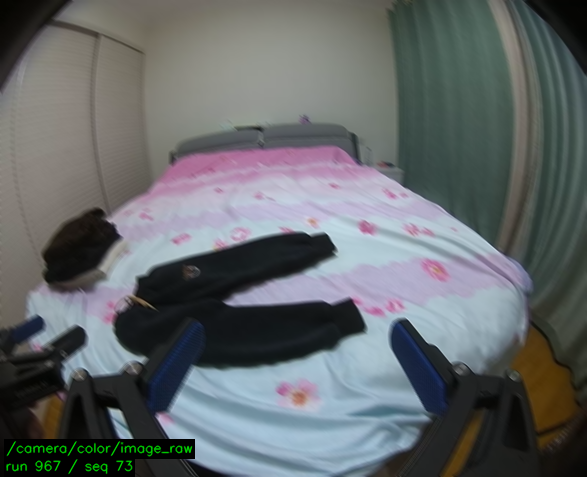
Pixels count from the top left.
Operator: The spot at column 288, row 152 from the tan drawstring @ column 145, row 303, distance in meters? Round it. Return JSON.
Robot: {"estimate_m": 1.6}
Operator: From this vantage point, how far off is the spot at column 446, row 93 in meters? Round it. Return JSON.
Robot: {"estimate_m": 1.2}
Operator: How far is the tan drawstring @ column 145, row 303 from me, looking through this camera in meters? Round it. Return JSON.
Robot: {"estimate_m": 0.4}
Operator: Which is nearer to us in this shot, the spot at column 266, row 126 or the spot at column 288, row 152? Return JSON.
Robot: {"estimate": "spot at column 288, row 152"}
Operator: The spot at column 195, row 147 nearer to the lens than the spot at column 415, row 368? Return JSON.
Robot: {"estimate": false}
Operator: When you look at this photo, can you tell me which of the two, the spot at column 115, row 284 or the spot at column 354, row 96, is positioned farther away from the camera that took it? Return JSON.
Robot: {"estimate": "spot at column 354, row 96"}
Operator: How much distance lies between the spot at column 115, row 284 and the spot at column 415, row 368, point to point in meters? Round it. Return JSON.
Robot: {"estimate_m": 0.7}
